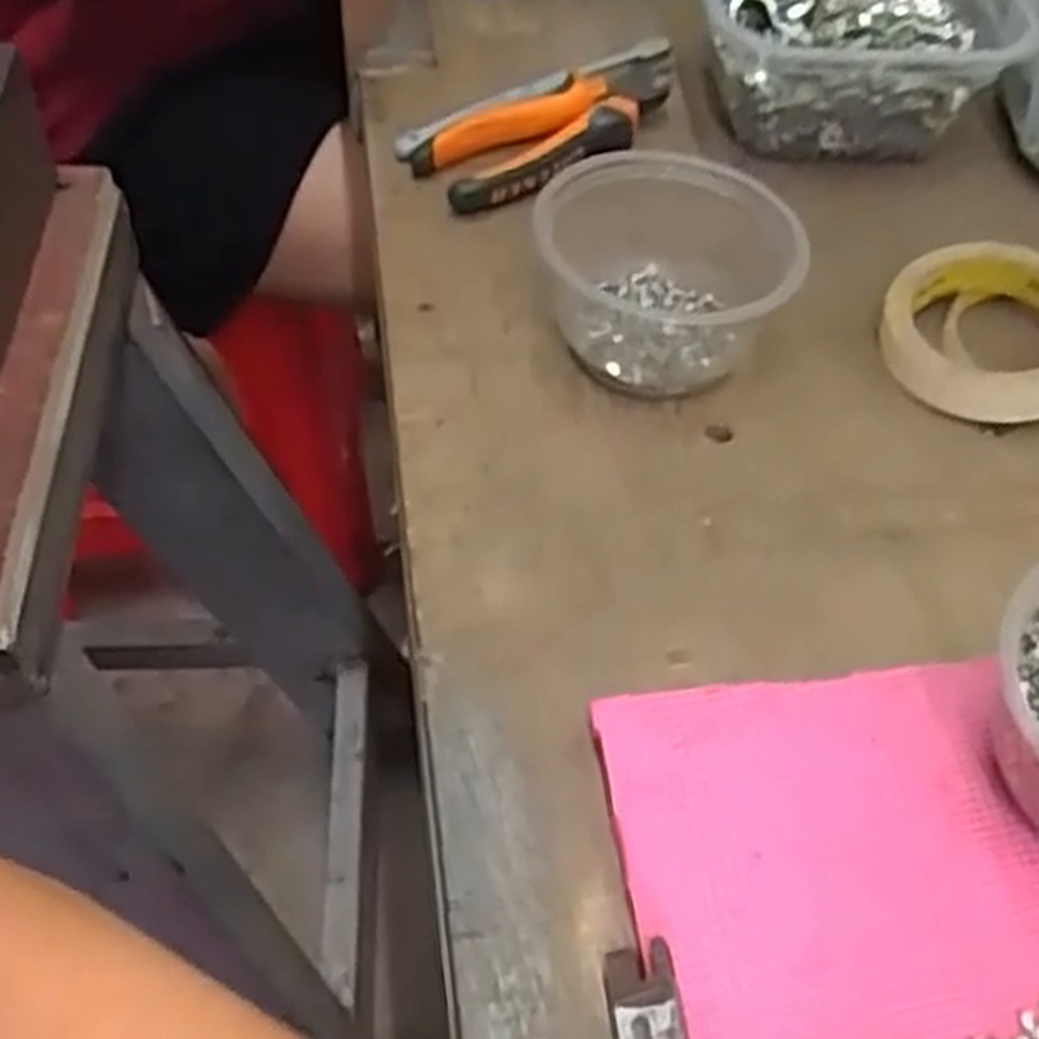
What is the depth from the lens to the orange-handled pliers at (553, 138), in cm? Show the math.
Edges: (413, 178), (675, 77)
Physical size across the view ≈ 14.8 cm
Size in the image = √((675 - 413)² + (178 - 77)²) = 281 px
Focal length ≈ 1200 px
Distance from the camera = focal length · physical size / size in the image = 1200 · 14.8 / 281 = 63.2 cm
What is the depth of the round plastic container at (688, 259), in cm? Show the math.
Edges: (535, 256), (809, 256)
Physical size across the view ≈ 12.1 cm
Size in the image = 809 - 535 = 274 px
Distance from the camera = focal length · physical size / size in the image = 1200 · 12.1 / 274 = 53.0 cm
